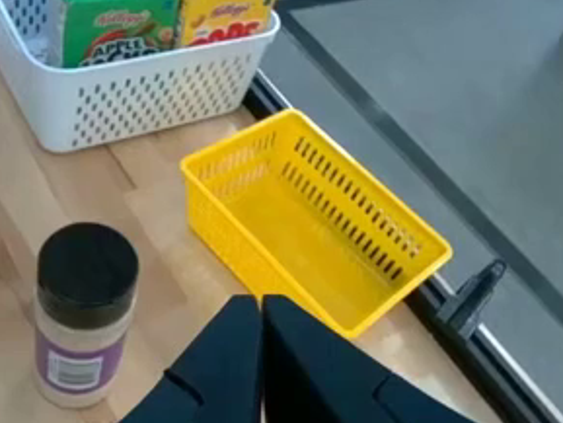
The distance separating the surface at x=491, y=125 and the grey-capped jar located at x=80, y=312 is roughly 1984 mm.
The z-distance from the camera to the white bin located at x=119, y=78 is 404 mm.
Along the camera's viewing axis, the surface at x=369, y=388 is 72 mm out.
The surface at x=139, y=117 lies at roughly 451 mm from the camera.
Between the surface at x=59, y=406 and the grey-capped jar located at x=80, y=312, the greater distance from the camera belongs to the surface at x=59, y=406.
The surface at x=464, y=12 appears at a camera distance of 2489 mm.
